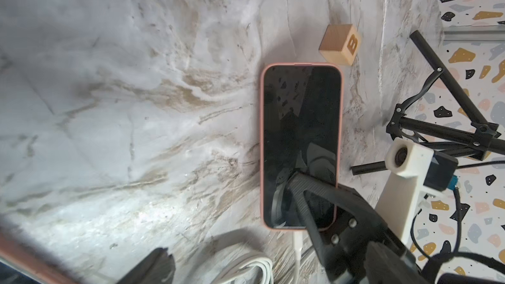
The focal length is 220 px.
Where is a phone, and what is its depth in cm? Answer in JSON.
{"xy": [302, 91], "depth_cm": 19.2}
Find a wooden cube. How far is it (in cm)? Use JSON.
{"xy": [340, 43], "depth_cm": 22.5}
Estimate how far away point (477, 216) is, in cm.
56.0
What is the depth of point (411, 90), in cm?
52.4
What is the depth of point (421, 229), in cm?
63.9
